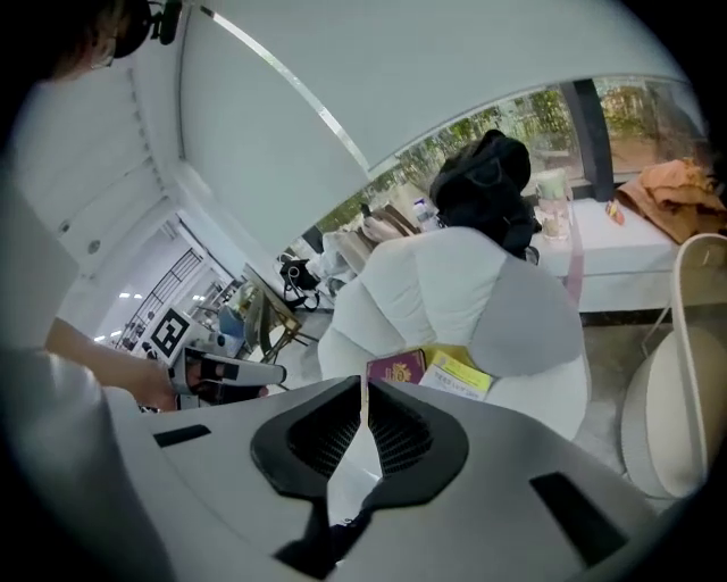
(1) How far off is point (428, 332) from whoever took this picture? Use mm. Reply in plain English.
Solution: About 581 mm.
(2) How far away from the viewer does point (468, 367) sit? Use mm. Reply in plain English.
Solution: Point (468, 367) sits about 451 mm away.
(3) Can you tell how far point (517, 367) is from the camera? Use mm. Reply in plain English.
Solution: The camera is 317 mm from point (517, 367).
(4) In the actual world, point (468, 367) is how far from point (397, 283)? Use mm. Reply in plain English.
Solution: Approximately 344 mm.
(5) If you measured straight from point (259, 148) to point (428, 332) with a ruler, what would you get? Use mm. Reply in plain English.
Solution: Roughly 1333 mm.
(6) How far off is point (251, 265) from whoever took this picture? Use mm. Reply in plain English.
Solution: Roughly 1962 mm from the viewpoint.
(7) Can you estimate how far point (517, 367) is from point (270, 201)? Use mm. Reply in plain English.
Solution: I get 1591 mm.
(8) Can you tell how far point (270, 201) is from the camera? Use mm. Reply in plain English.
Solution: 1101 mm or so.
